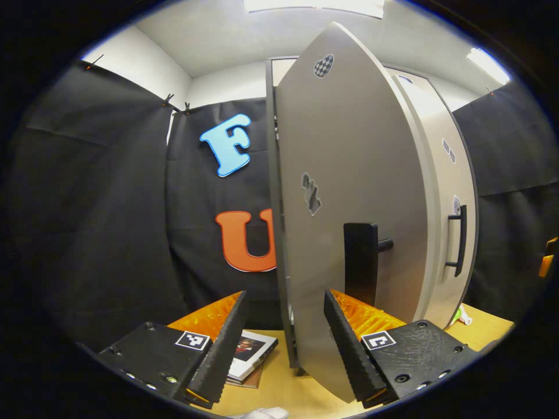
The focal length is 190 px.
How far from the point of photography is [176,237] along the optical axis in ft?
2.519

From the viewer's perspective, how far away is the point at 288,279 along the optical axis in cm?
32.2

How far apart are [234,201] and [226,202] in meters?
0.038

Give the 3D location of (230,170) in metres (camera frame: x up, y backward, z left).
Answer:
(0.198, -0.794, 0.221)

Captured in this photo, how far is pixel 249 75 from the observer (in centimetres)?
109.5

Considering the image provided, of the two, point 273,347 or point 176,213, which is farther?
point 176,213

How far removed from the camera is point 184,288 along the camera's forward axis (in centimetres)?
75.2

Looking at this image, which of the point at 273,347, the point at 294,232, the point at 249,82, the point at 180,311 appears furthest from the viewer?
the point at 249,82

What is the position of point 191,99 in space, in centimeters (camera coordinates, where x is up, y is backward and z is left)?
(99.3, -111.4, 72.1)

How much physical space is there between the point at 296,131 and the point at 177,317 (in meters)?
0.951

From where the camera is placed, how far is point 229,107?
0.793 m

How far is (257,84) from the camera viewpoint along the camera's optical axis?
1.069 metres

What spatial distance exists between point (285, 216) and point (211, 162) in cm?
63.6

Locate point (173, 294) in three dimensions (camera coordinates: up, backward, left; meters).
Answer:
(-0.432, -0.668, 0.494)

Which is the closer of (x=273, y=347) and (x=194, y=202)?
(x=273, y=347)

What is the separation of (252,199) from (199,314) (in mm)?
715

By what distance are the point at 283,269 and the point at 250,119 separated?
79.0 cm

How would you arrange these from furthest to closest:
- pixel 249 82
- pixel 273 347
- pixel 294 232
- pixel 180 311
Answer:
pixel 249 82, pixel 180 311, pixel 273 347, pixel 294 232

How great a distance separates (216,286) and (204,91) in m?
1.534

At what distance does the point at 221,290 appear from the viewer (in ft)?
2.524

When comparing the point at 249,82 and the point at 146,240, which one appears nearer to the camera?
the point at 146,240

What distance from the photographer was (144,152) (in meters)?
0.594

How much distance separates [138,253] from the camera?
1.815 ft
